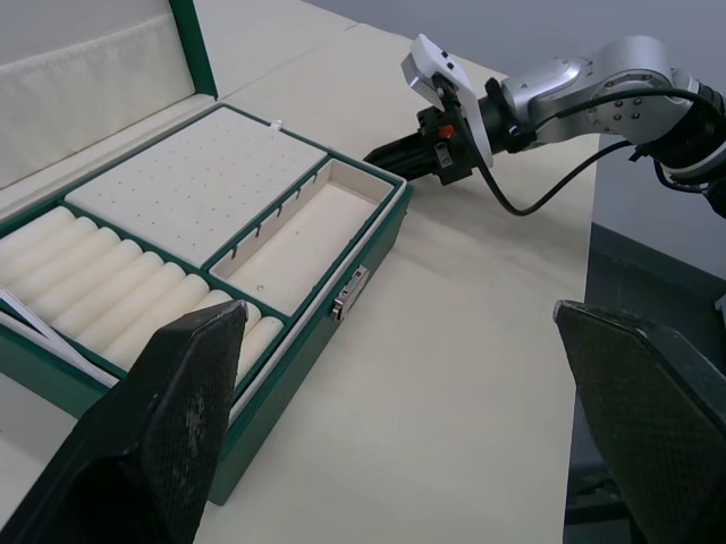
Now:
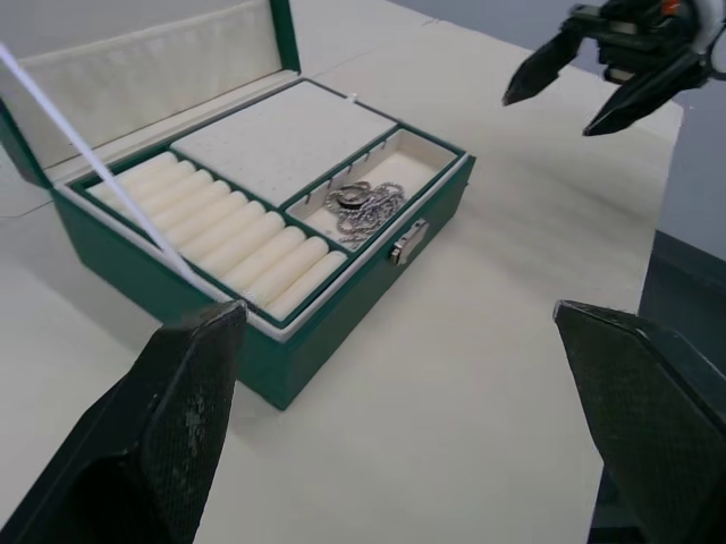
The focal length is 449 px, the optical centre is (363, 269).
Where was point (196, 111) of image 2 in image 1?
[95, 151]
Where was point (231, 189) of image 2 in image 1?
[142, 250]
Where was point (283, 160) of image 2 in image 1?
[201, 207]
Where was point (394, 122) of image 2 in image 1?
[324, 152]
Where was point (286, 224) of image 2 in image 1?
[210, 288]
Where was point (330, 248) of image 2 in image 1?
[263, 314]
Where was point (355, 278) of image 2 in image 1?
[294, 348]
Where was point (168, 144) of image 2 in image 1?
[62, 197]
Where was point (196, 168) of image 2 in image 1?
[98, 226]
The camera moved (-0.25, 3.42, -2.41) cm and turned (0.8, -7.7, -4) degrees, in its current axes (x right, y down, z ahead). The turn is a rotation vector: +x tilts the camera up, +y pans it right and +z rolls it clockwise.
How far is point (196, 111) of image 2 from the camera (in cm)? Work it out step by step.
Match in image 1: (95, 151)
Lens distortion: small
Corrected for the turn = (95, 151) rotated by (-0.8, 7.7, 4) degrees = (180, 150)
Parallax in y = 150 - 111 = 39 px
Pixels from centre = 150 - 269 = -119 px
Depth = (focal length * move down - pixels from centre * move ahead) / parallax = (449 * 3.42 - (-119) * (-2.41)) / 39 = (1535.58 - 286.79) / 39 = 1248.79 / 39 = 32.0 cm
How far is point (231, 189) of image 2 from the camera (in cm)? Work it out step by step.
Match in image 1: (142, 250)
Lens distortion: small
Corrected for the turn = (142, 250) rotated by (-0.8, 7.7, 4) degrees = (214, 245)
Parallax in y = 245 - 189 = 56 px
Pixels from centre = 245 - 269 = -24 px
Depth = (focal length * move down - pixels from centre * move ahead) / parallax = (449 * 3.42 - (-24) * (-2.41)) / 56 = (1535.58 - 57.84) / 56 = 1477.74 / 56 = 26.4 cm
